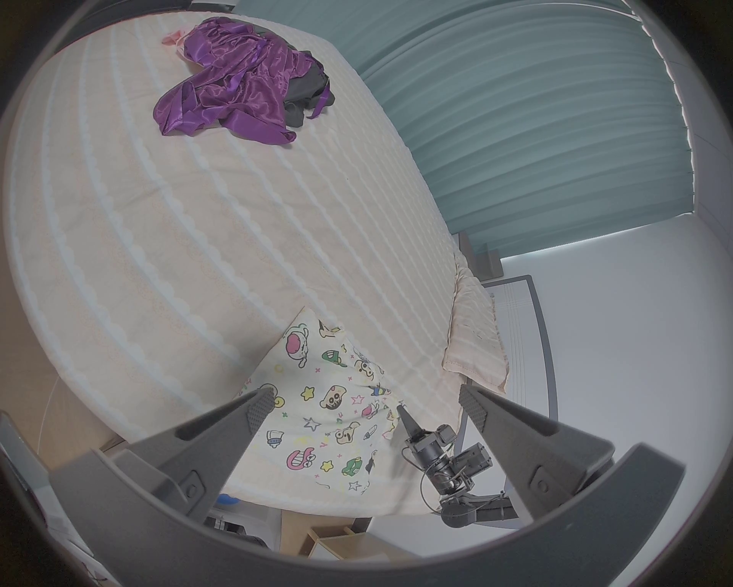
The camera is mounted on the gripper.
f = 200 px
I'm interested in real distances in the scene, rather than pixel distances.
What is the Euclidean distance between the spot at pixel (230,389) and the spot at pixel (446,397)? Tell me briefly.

~76.7 centimeters

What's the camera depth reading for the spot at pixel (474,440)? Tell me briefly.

Estimated at 69.8 centimeters.

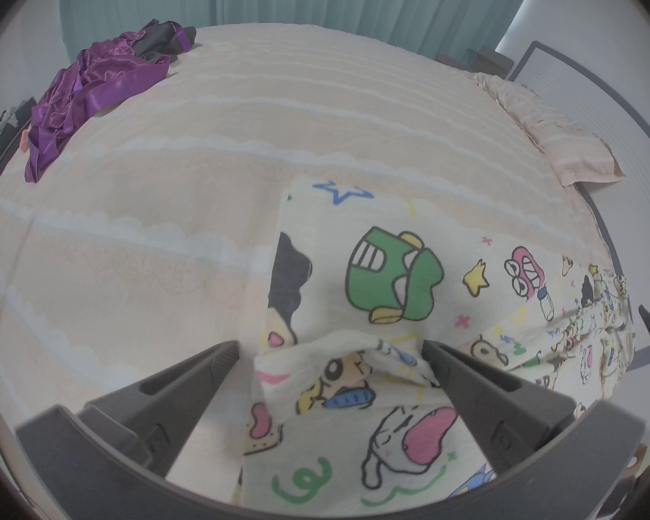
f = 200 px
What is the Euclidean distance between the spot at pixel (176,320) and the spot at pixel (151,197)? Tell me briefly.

~7.9 centimeters

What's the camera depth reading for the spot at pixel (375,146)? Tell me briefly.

Estimated at 14.1 centimeters.

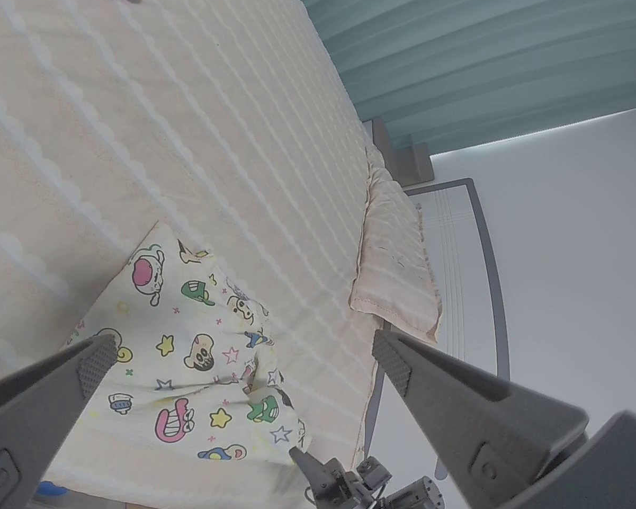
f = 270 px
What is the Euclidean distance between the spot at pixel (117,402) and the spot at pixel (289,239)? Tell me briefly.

~40.0 centimeters

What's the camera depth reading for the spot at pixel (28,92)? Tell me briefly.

Estimated at 13.3 centimeters.

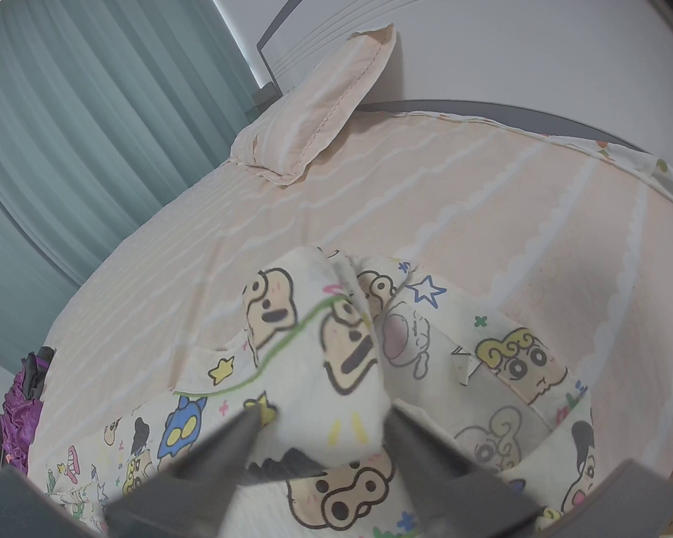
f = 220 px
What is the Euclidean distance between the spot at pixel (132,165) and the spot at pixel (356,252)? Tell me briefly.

~152.8 centimeters

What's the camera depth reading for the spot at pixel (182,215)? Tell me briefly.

Estimated at 55.5 centimeters.

